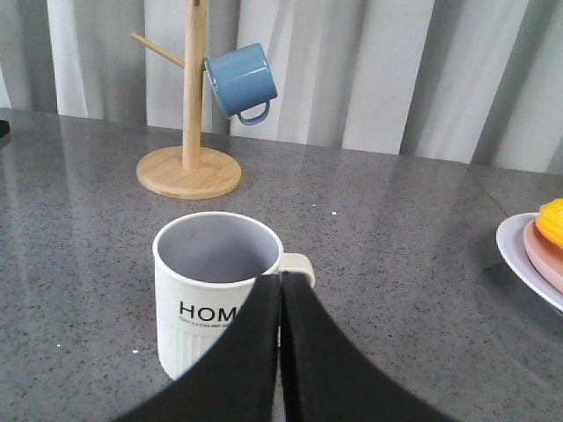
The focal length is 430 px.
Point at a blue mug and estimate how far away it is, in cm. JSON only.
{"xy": [241, 79], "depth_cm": 48.0}
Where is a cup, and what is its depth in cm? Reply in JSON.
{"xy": [209, 254], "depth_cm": 32.3}
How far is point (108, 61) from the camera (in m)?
0.68
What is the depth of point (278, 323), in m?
0.10
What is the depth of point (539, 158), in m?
0.71
